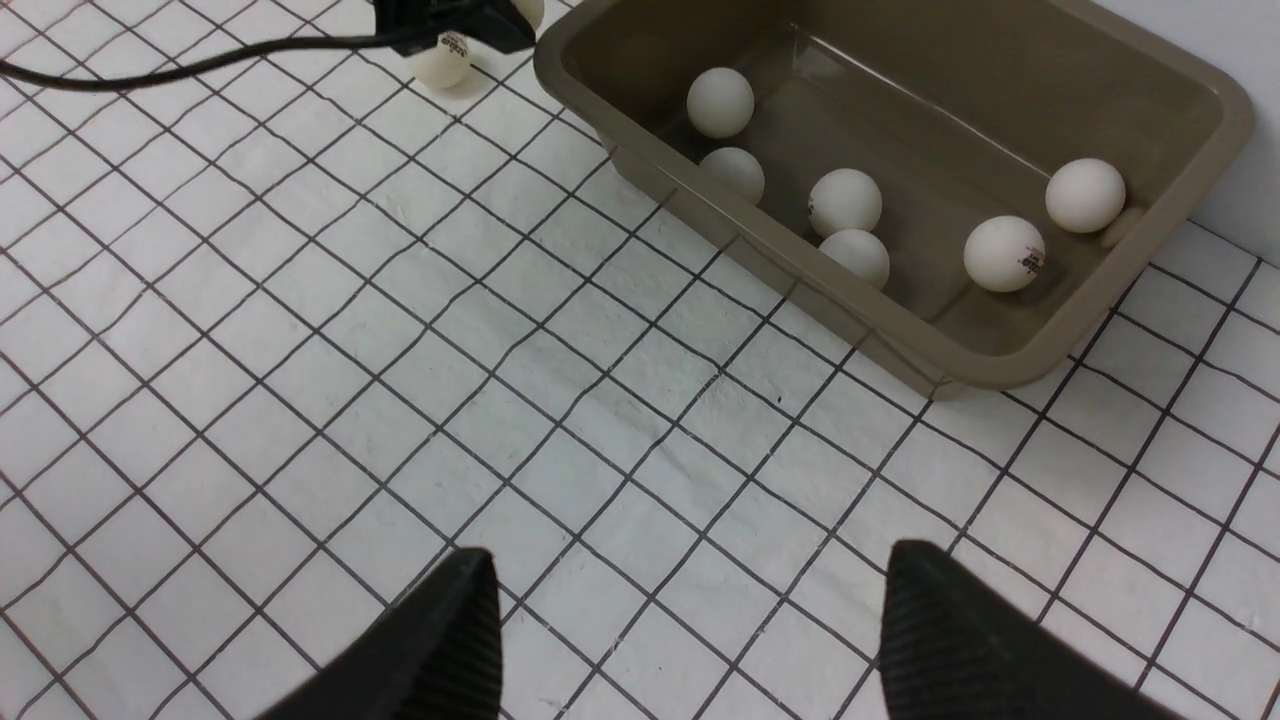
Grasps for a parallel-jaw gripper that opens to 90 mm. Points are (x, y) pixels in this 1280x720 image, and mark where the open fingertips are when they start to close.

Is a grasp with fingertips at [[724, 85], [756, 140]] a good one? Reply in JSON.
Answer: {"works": true}

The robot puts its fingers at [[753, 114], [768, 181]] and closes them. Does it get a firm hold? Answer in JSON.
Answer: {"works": false, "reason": "finger_hits_object"}

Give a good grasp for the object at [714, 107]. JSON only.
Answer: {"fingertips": [[675, 135], [766, 104]]}

